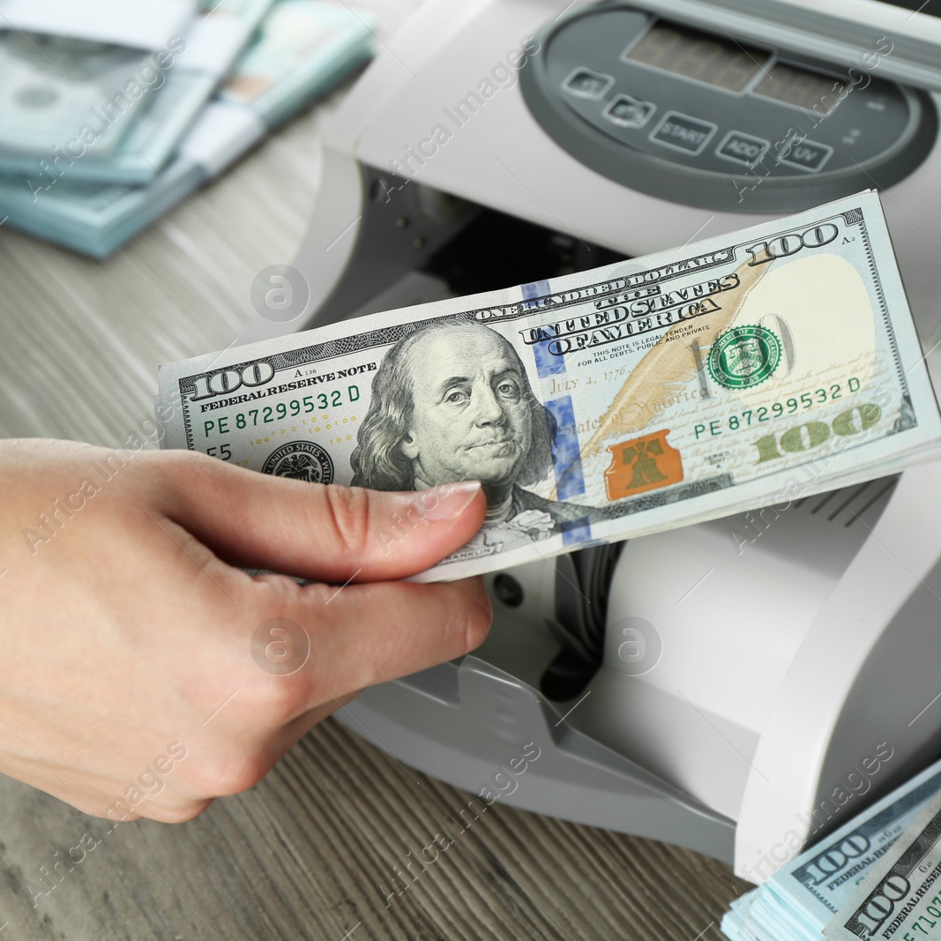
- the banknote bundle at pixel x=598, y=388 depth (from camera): 30.9cm.
